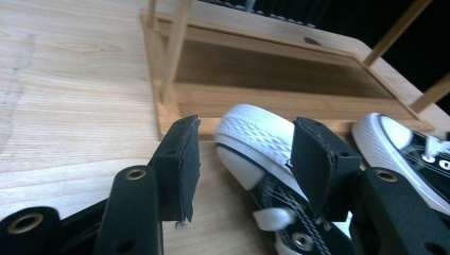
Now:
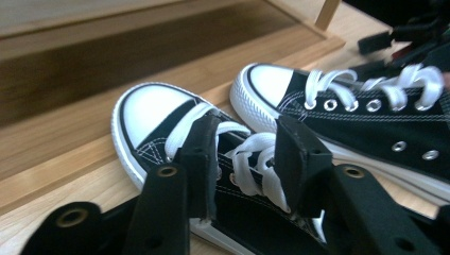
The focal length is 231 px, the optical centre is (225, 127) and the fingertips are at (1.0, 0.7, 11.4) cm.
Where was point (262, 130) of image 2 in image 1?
[379, 163]
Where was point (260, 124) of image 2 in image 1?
[378, 158]
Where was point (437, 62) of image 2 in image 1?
out of view
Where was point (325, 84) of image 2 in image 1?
[442, 148]
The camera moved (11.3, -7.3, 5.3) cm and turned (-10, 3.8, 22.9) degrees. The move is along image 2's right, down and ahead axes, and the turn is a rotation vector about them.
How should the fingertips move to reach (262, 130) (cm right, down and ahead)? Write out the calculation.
In image 1: (379, 163)
Lens distortion: small
Corrected for the turn = (379, 163) rotated by (10, -3.8, -22.9) degrees = (354, 65)
Parallax in x = 354 - 262 = 92 px
Pixels from centre = 354 - 225 = 129 px
Depth = (focal length · move right - pixels from centre · move ahead) / parallax = (231 · 11.3 - 129 · 5.3) / 92 = (2610.3 - 683.7) / 92 = 1926.6 / 92 = 20.9 cm
Right of the camera = (x - centre x) · depth / focal length = (262 - 225) · 20.9 / 231 = 3.3 cm
Down from the camera = (y - centre y) · depth / focal length = (130 - 127) · 20.9 / 231 = 0.3 cm
From the fingertips = (right, down, depth) - fingertips = (3.3, 0.3, 20.9) - (1.0, 0.7, 11.4) = (2.3, -0.4, 9.5) cm
Between the fingers? no
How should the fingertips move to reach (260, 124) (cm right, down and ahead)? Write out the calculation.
In image 1: (378, 158)
Lens distortion: small
Corrected for the turn = (378, 158) rotated by (10, -3.8, -22.9) degrees = (351, 61)
Parallax in x = 351 - 260 = 91 px
Pixels from centre = 351 - 225 = 126 px
Depth = (focal length · move right - pixels from centre · move ahead) / parallax = (231 · 11.3 - 126 · 5.3) / 91 = (2610.3 - 667.8) / 91 = 1942.5 / 91 = 21.3 cm
Right of the camera = (x - centre x) · depth / focal length = (260 - 225) · 21.3 / 231 = 3.2 cm
Down from the camera = (y - centre y) · depth / focal length = (124 - 127) · 21.3 / 231 = -0.3 cm
From the fingertips = (right, down, depth) - fingertips = (3.2, -0.3, 21.3) - (1.0, 0.7, 11.4) = (2.2, -1.0, 9.9) cm
Between the fingers? no
